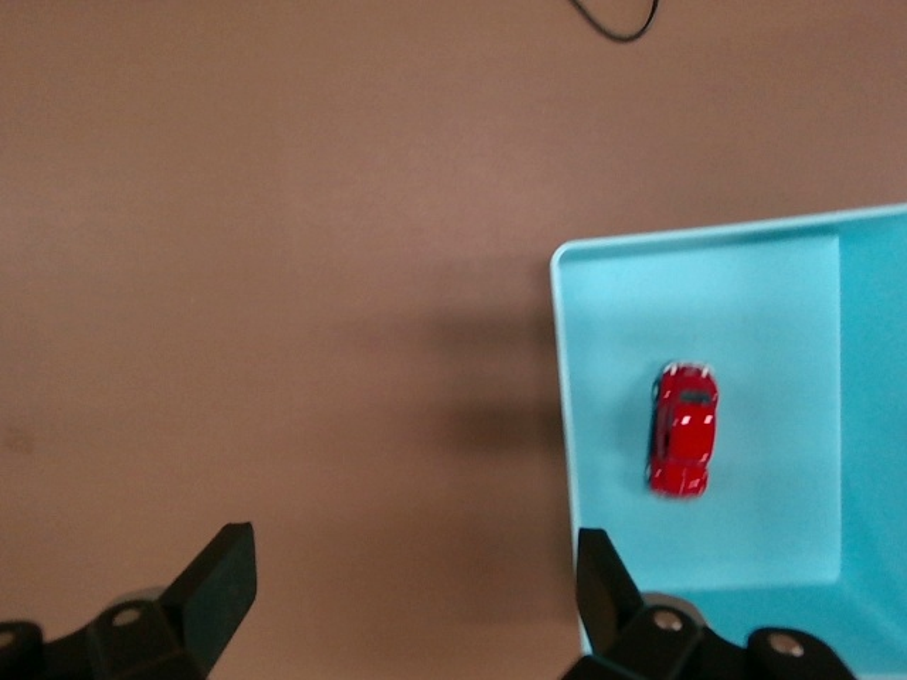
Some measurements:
| gripper-frame vertical shift to the box located at (x=791, y=305) | up 0.057 m |
| the box located at (x=791, y=305) L-R distance from jaws | right 0.280 m |
| the toy located at (x=685, y=393) side-to-side offset | right 0.190 m |
